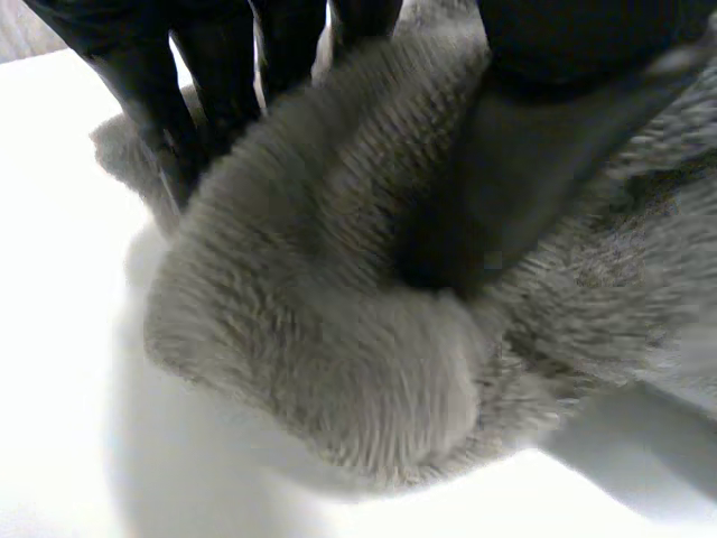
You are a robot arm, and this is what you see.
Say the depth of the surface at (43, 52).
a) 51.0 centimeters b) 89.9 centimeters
a
